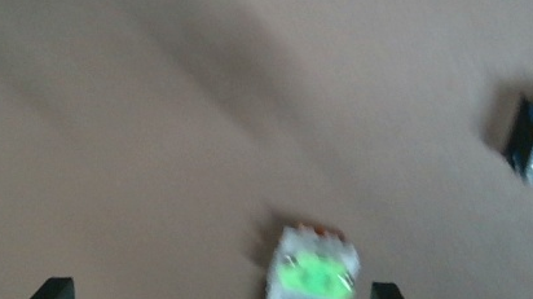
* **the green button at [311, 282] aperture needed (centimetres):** 2.0
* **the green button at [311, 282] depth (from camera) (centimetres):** 23.8
